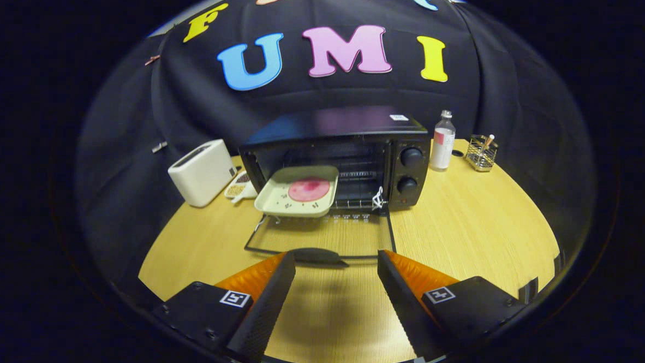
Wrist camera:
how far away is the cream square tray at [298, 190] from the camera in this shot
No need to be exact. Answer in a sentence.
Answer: I'd estimate 0.33m.
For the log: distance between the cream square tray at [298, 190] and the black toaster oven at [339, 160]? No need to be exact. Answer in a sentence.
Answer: The distance is about 0.18m.
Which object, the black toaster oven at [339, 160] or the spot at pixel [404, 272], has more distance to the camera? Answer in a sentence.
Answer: The black toaster oven at [339, 160] is further away.
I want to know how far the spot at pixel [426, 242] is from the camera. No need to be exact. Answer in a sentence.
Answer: I'd say 0.27m.
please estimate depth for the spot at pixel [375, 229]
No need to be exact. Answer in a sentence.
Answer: It's roughly 0.33m from the lens.
